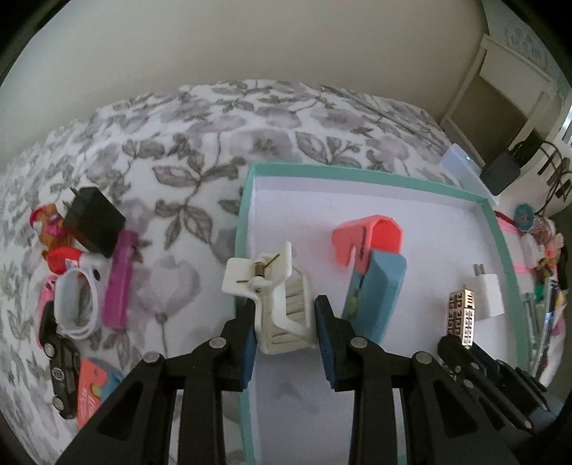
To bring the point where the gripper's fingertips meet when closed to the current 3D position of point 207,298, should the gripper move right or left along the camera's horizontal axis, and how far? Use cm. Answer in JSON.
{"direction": "left", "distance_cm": 5.3}

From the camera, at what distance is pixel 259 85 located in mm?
283

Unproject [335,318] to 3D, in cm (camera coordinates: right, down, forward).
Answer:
(2.3, 3.3, 9.4)

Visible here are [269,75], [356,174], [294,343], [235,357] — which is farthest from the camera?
[269,75]

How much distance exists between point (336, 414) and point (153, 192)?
23.4 cm

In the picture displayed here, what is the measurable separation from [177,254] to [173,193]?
0.061 metres

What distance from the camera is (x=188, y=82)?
0.978ft

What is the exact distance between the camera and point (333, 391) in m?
0.119

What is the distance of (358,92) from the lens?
31.4cm

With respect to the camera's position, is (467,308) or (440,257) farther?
(440,257)

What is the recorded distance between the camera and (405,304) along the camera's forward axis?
0.491 feet

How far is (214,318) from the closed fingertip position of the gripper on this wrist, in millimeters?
49

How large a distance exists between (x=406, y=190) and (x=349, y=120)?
0.449 ft

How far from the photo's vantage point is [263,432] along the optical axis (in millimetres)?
104

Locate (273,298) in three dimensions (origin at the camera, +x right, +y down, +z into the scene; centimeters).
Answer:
(-0.5, 2.4, 9.8)

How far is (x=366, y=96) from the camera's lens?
1.020ft

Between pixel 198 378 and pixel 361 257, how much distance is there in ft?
0.296

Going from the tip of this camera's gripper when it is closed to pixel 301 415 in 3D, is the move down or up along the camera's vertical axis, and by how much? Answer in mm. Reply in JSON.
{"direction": "down", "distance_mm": 74}

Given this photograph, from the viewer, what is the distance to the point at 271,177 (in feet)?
0.541

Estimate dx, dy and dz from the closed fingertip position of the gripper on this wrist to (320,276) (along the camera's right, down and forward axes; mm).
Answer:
(25, -13, 24)

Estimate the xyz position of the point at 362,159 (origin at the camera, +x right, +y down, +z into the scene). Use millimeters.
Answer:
(85, -94, 217)

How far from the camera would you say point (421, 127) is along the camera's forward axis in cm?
29.3

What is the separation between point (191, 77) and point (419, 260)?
456 mm

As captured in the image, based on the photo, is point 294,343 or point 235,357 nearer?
point 235,357

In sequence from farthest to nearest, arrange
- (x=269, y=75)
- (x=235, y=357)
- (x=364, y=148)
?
(x=269, y=75)
(x=364, y=148)
(x=235, y=357)
